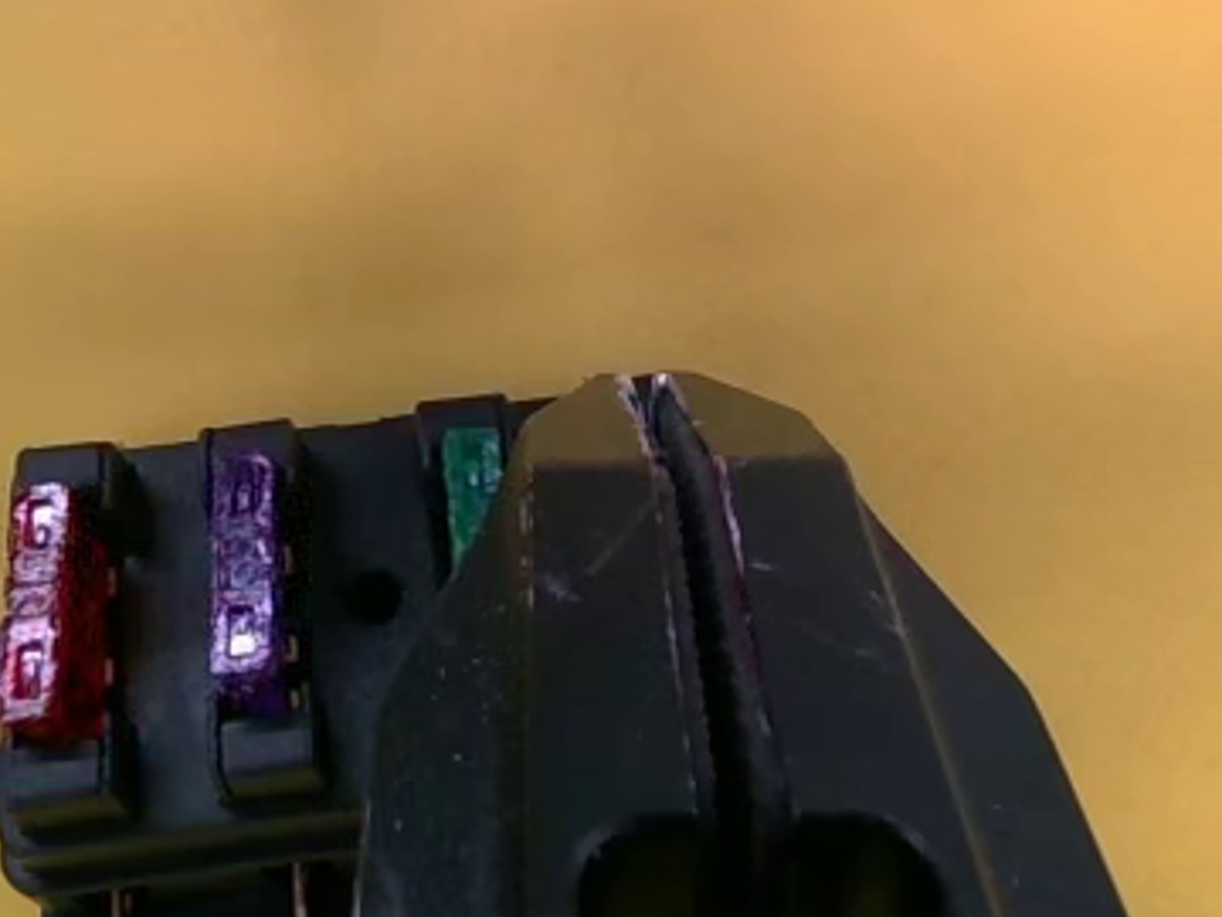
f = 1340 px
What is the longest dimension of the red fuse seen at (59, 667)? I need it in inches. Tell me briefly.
Somewhere around 0.8in.
